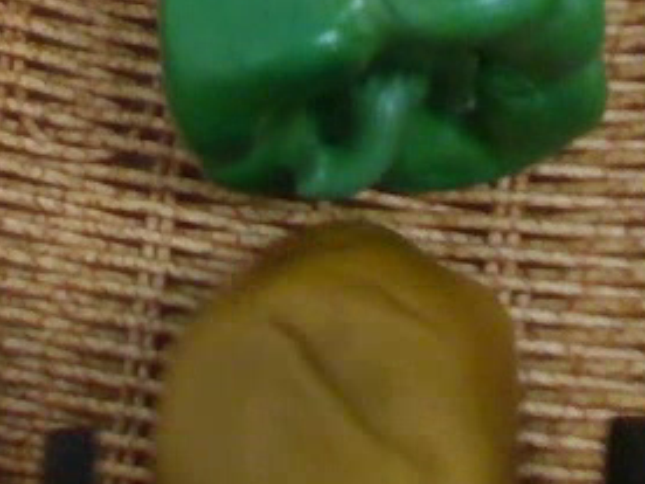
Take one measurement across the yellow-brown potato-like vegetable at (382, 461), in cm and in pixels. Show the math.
True size ≈ 5.2 cm
Opposite edges: (155, 461), (515, 461)
Size in pixels = 515 - 155 = 360 px
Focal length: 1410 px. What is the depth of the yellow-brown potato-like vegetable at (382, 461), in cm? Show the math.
Depth = focal length * true size / size in pixels = 1410 * 5.2 / 360 = 20.4 cm
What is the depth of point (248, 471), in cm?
20.1
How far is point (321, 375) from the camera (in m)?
0.201
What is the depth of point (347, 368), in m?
0.201
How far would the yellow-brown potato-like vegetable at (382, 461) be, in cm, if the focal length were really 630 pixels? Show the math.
Depth = focal length * true size / size in pixels = 630 * 5.2 / 360 = 9.1 cm
